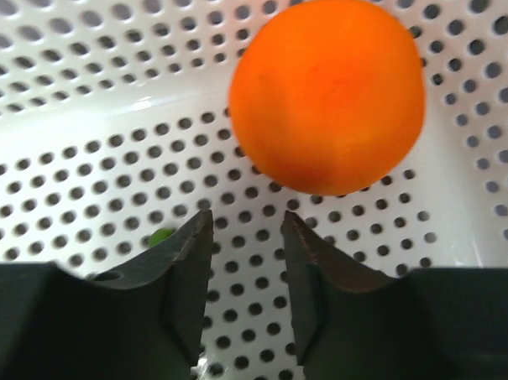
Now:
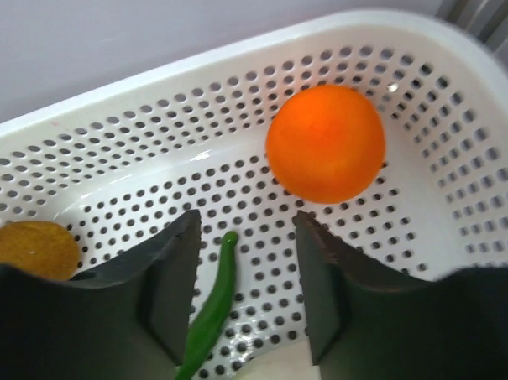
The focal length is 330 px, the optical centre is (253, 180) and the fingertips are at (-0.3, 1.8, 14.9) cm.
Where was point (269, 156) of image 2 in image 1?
[236, 116]
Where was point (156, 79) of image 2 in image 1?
out of view
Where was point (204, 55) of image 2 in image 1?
out of view
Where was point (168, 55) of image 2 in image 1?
out of view
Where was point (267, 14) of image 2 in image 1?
out of view
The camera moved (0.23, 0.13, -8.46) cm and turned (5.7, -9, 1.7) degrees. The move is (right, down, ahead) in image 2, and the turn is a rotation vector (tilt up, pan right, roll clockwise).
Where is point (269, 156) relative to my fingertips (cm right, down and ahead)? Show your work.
Same point in image 1: (236, 116)
Lens distortion: small
Corrected for the turn = (236, 116) rotated by (-5.7, 9, -1.7) degrees = (286, 149)
Parallax in x = 286 − 269 = 17 px
Pixels from centre = 286 − 253 = 33 px
Depth = (focal length × move right − pixels from centre × move ahead) / parallax = (330 × 0.23 − 33 × (-8.46)) / 17 = (75.9 − (-279.18)) / 17 = 355.08 / 17 = 20.9 cm
Right of the camera = (x − centre x) × depth / focal length = (269 − 253) × 20.9 / 330 = 1.0 cm
Down from the camera = (y − centre y) × depth / focal length = (156 − 180) × 20.9 / 330 = -1.5 cm
From the fingertips = (right, down, depth) − fingertips = (1.0, -1.5, 20.9) − (-0.3, 1.8, 14.9) = (1.3, -3.3, 6.0) cm
Would the fingertips close on that exact spot? no
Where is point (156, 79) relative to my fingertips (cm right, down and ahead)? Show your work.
Same point in image 1: out of view, so can't triangulate
Depth by eye ≈ 19.1 cm
Right of the camera = (x − centre x) × depth / focal length = (156 − 253) × 19.1 / 330 = -5.6 cm
Down from the camera = (y − centre y) × depth / focal length = (79 − 180) × 19.1 / 330 = -5.8 cm
From the fingertips = (right, down, depth) − fingertips = (-5.6, -5.8, 19.1) − (-0.3, 1.8, 14.9) = (-5.3, -7.6, 4.2) cm
Would the fingertips close on that exact spot? no
